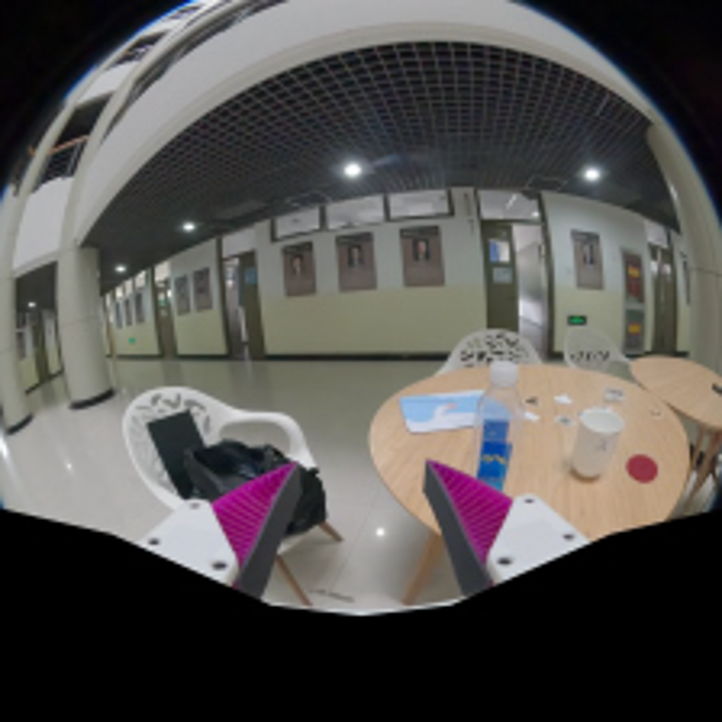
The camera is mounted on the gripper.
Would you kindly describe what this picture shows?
A two-jawed gripper is in a bright indoor hall with round wooden tables, white chairs, and a wall of framed portraits in the background.
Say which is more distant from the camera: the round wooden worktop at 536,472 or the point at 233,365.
the point at 233,365
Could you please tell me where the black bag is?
The black bag is on a white chair with wooden legs.
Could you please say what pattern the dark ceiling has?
The dark ceiling has a grid pattern of small squares.
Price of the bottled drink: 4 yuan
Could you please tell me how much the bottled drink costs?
4 yuan
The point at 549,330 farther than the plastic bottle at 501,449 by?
approximately 3.28 metres
